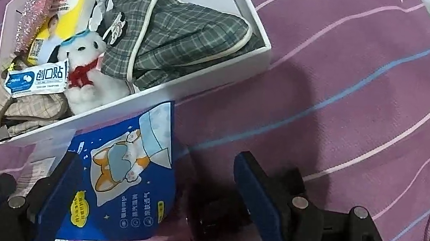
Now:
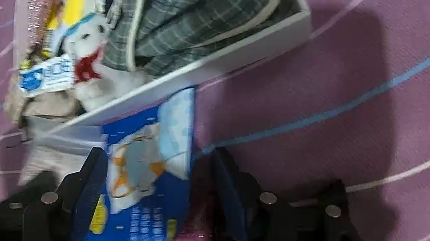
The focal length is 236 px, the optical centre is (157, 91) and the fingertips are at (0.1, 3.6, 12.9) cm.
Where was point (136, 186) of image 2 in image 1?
[122, 179]
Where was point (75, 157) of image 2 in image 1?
[50, 158]
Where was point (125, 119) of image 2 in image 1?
[102, 130]
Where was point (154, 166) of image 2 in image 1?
[140, 160]
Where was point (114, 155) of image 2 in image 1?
[95, 157]
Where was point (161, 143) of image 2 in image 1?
[145, 143]
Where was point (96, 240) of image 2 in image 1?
[77, 233]
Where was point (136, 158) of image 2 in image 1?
[120, 158]
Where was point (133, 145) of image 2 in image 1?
[115, 148]
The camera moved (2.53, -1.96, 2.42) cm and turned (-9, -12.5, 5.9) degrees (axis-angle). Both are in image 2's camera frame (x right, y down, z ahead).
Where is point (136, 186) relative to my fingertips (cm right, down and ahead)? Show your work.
Same point in image 1: (122, 179)
Lens distortion: small
Without the rotation = (122, 179) rotated by (9, 12.5, -5.9) degrees = (181, 139)
Disparity in y = 139 - 186 = -47 px
Pixels from centre = 139 - 91 = 48 px
Depth = (focal length * move down - pixels from centre * move ahead) / disparity = (236 * (-1.96) - 48 * 2.42) / (-47) = (-462.56 - 116.16) / (-47) = -578.72 / (-47) = 12.3 cm
Right of the camera ≈ -1.2 cm
Down from the camera ≈ 5.3 cm
From the fingertips = (right, down, depth) - fingertips = (-1.2, 5.3, 12.3) - (0.1, 3.6, 12.9) = (-1.3, 1.7, -0.6) cm
Would closing now pinch that exact spot? maybe
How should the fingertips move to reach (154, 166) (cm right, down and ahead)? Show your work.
Same point in image 1: (140, 160)
Lens distortion: small
Without the rotation = (140, 160) rotated by (9, 12.5, -5.9) degrees = (197, 120)
Disparity in y = 120 - 166 = -46 px
Pixels from centre = 120 - 91 = 29 px
Depth = (focal length * move down - pixels from centre * move ahead) / disparity = (236 * (-1.96) - 29 * 2.42) / (-46) = (-462.56 - 70.18) / (-46) = -532.74 / (-46) = 11.6 cm
Right of the camera = (x - centre x) * depth / focal length = (154 - 157) * 11.6 / 236 = -0.1 cm
Down from the camera = (y - centre y) * depth / focal length = (166 - 91) * 11.6 / 236 = 3.7 cm
From the fingertips = (right, down, depth) - fingertips = (-0.1, 3.7, 11.6) - (0.1, 3.6, 12.9) = (-0.2, 0.1, -1.3) cm
Would closing now pinch that exact spot? yes
